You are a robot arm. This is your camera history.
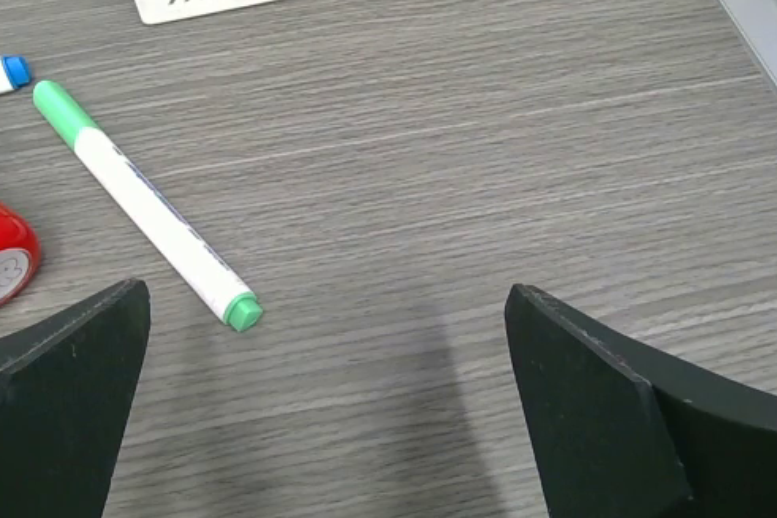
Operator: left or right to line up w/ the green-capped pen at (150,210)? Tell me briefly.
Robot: Left for the green-capped pen at (150,210).
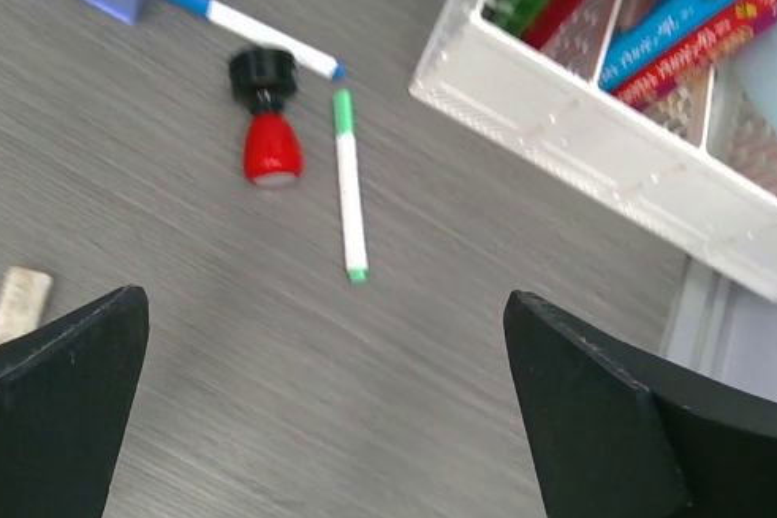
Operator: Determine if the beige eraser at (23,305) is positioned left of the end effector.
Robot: yes
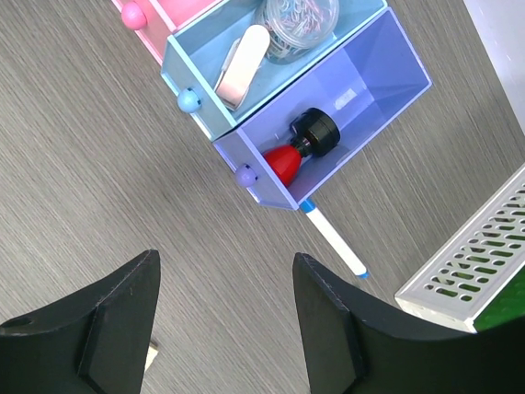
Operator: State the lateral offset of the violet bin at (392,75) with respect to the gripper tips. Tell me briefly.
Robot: Estimate: 14.8 cm right.
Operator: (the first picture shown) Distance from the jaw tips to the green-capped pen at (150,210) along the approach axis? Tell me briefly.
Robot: 5.4 cm or so.
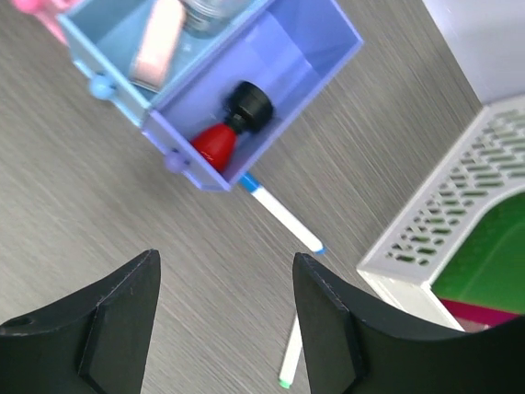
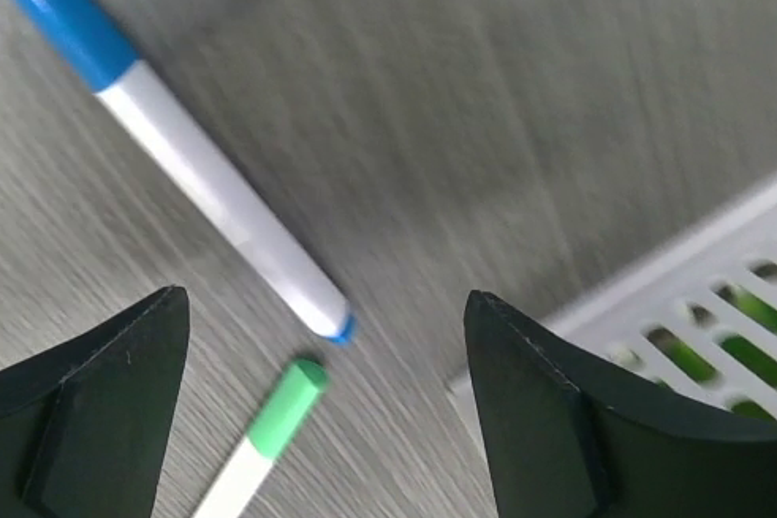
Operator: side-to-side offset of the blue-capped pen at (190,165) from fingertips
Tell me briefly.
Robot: Best guess: 3.2 cm left.
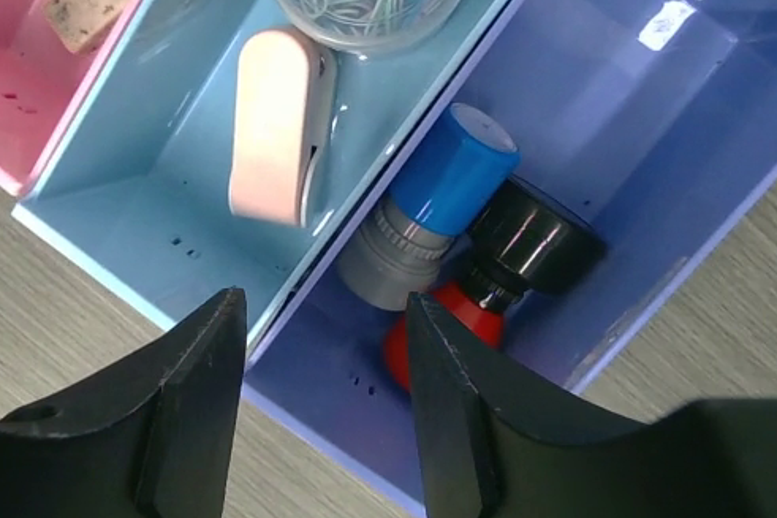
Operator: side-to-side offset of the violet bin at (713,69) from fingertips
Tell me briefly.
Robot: Probably 12.5 cm right.
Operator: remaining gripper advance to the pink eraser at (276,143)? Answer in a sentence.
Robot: It's 5.8 cm.
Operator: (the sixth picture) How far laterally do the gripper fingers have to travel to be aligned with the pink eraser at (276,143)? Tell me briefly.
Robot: Probably 1.5 cm left.
